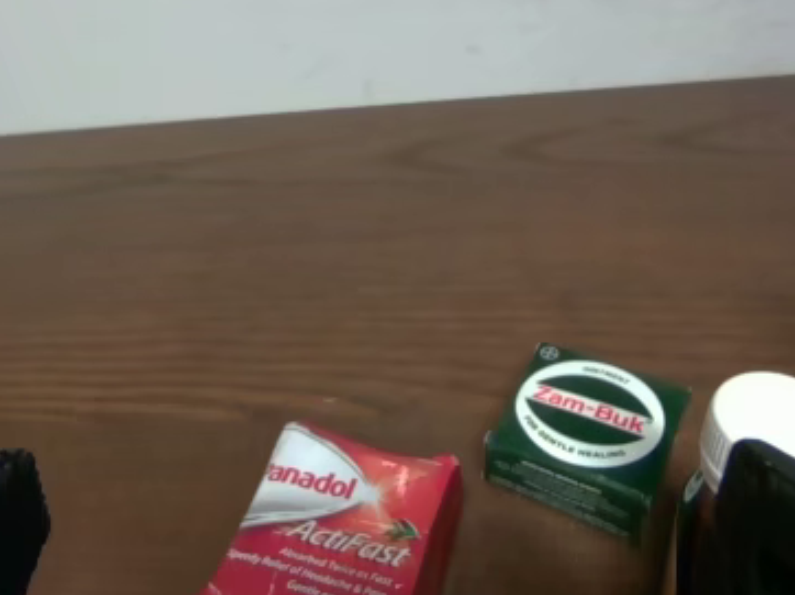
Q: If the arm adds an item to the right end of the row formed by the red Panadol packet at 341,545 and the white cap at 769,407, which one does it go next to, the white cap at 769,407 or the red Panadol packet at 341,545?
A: the white cap
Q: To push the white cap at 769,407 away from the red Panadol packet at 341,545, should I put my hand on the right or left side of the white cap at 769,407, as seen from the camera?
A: left
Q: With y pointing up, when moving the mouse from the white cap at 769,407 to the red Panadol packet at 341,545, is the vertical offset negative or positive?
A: negative
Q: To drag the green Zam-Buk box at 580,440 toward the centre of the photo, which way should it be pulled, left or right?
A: left
